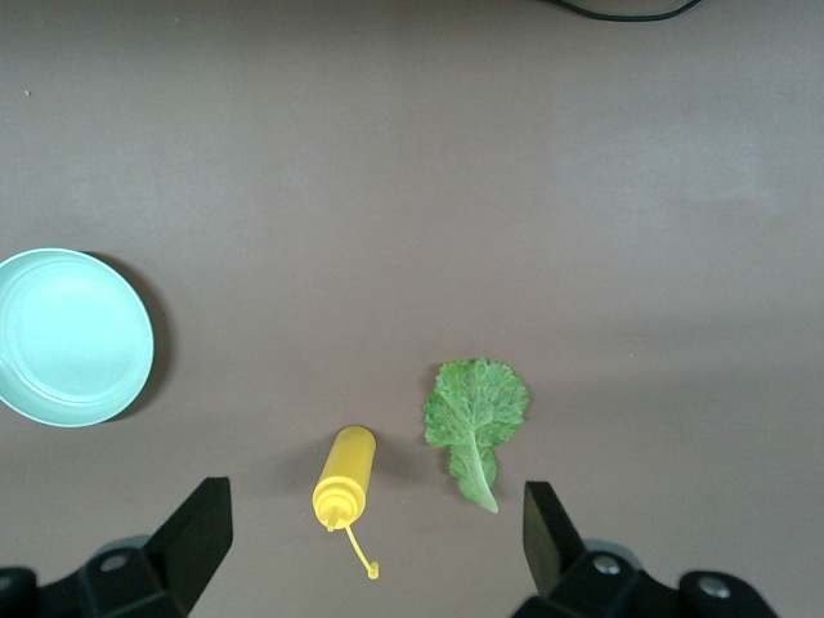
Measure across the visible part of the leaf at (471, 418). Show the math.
Actual size ≈ 13.8 cm
Opposite edges: (455, 476), (489, 360)
Apparent size = sqrt((489 - 455)^2 + (476 - 360)^2) = 121 px
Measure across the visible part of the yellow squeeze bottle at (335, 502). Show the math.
Actual size ≈ 4.5 cm
Opposite edges: (313, 503), (364, 502)
Apparent size = sqrt((364 - 313)^2 + (503 - 502)^2) = 51 px
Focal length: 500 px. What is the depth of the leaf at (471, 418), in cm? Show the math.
Depth = focal length * actual size / apparent size = 500 * 13.8 / 121 = 57.0 cm
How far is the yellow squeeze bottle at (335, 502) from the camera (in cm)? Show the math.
Depth = focal length * actual size / apparent size = 500 * 4.5 / 51 = 44.1 cm
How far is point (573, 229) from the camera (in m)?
0.544
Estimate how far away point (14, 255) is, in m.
0.551
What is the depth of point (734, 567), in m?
0.601
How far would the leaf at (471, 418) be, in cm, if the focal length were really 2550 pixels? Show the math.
Depth = focal length * actual size / apparent size = 2550 * 13.8 / 121 = 290.8 cm
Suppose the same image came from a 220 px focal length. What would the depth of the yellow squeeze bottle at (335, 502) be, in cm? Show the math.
Depth = focal length * actual size / apparent size = 220 * 4.5 / 51 = 19.4 cm
